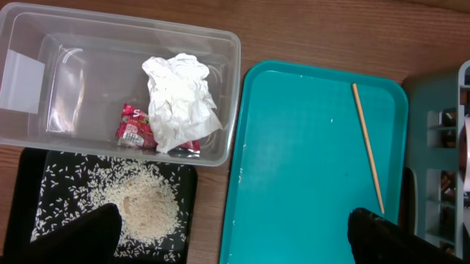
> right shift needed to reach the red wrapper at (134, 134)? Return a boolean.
False
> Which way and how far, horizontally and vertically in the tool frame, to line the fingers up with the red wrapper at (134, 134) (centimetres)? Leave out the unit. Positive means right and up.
[-15.9, -9.5]
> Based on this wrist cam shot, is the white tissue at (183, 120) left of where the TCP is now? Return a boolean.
True
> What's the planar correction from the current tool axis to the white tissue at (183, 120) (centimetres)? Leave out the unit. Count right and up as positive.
[-8.1, -7.6]
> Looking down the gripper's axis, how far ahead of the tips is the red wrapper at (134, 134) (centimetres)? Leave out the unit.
26.5
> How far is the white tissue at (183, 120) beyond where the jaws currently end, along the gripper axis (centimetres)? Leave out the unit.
27.4
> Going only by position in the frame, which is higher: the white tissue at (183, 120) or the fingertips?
The white tissue at (183, 120)
